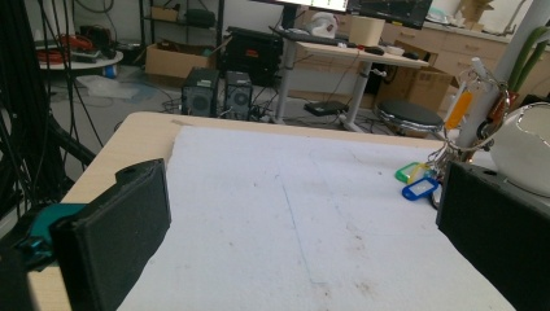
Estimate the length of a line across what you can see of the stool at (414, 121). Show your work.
Real size ≈ 29.3 cm
Edge pixels: (375, 107), (437, 130)
Size in pixels = √((437 - 375)² + (130 - 107)²) = 66 px
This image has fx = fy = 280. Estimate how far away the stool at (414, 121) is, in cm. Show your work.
Depth = focal length × real size / size in pixels = 280 × 29.3 / 66 = 124.3 cm
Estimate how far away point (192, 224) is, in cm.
25.3
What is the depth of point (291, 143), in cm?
42.4
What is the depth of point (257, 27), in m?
2.796
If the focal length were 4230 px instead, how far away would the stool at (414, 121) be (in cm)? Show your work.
Depth = focal length × real size / size in pixels = 4230 × 29.3 / 66 = 1877.9 cm
